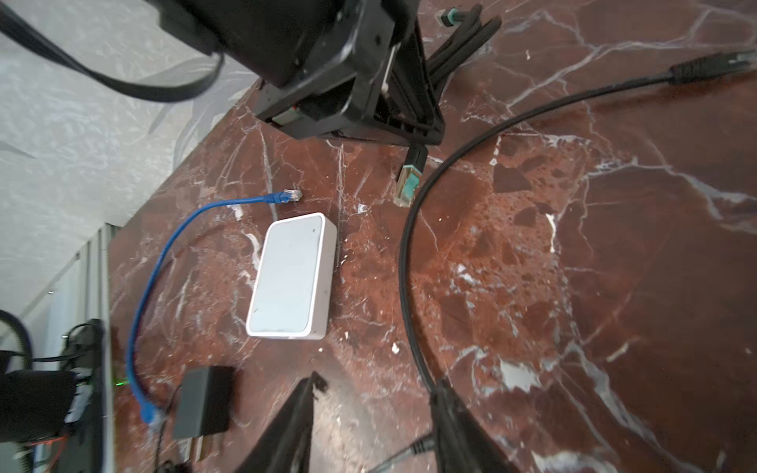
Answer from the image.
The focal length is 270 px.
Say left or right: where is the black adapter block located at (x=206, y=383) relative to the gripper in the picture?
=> Left
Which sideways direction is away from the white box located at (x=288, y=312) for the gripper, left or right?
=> Right
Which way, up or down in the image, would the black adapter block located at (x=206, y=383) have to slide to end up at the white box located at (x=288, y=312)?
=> Up
